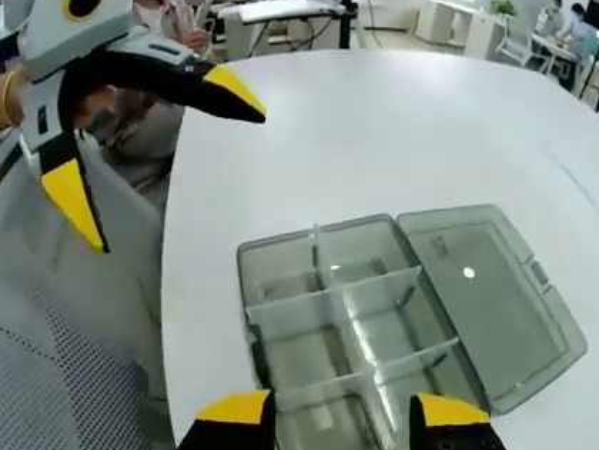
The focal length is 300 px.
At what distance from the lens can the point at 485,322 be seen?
17.0 centimetres

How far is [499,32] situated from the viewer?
7.861ft

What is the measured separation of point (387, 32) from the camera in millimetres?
3964

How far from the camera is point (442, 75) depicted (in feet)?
1.888

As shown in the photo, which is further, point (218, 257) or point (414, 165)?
point (414, 165)

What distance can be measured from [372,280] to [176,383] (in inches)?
6.24

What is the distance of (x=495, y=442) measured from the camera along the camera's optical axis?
55 mm

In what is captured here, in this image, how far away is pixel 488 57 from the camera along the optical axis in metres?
2.681

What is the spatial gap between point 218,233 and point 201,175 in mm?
102

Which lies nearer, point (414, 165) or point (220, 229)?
point (220, 229)

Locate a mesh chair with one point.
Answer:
(30,367)

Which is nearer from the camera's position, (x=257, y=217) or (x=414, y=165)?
(x=257, y=217)

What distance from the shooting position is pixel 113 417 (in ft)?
0.502

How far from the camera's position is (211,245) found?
0.270 meters

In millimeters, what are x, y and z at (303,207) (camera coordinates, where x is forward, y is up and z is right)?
(293, 17, 3)

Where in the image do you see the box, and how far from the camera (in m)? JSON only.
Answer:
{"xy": [357, 342], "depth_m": 0.198}

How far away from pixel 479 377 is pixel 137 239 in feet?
0.998

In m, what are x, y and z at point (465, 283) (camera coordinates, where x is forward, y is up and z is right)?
(0.192, -0.041, 0.120)

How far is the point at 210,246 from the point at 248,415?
0.656ft
